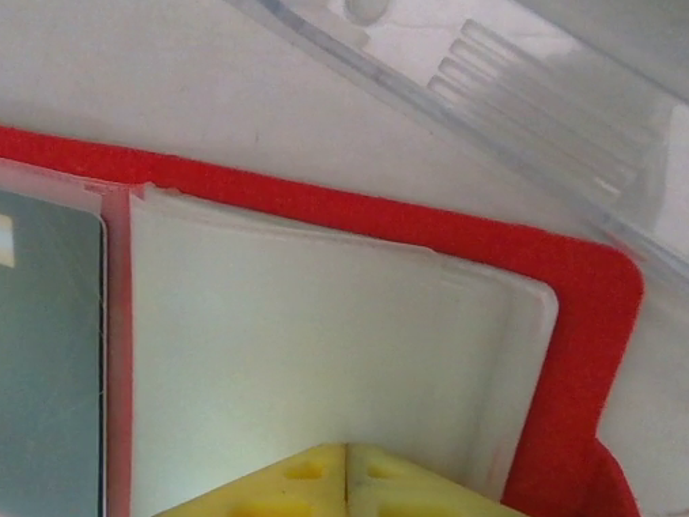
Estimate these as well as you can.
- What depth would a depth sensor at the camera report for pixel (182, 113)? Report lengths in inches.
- 3.9 inches.
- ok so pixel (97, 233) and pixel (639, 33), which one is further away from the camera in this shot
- Pixel (97, 233).
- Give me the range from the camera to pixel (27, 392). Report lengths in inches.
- 4.6 inches.
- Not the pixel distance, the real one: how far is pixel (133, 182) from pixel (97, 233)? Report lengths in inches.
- 0.5 inches.
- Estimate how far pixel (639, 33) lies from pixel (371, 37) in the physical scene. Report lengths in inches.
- 1.5 inches.
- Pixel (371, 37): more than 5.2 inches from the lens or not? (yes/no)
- No.
